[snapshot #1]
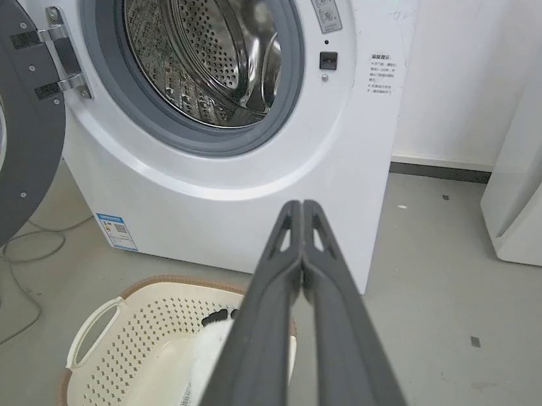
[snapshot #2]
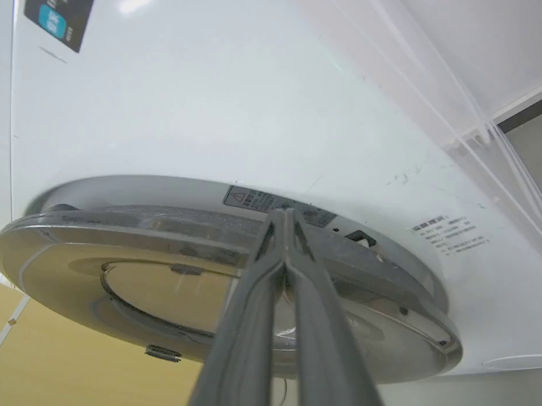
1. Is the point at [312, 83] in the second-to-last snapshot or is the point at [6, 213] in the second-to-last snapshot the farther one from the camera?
The point at [6, 213] in the second-to-last snapshot.
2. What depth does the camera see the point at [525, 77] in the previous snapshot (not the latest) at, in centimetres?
~72.0 cm.
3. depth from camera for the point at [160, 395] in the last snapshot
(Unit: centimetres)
~98.1 cm.
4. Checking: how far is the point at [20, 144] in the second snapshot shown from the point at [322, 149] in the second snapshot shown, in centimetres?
~20.6 cm.
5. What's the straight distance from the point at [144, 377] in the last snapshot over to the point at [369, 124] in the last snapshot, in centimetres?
~116.2 cm.
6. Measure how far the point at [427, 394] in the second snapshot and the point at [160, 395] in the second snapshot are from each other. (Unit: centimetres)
~87.2 cm.
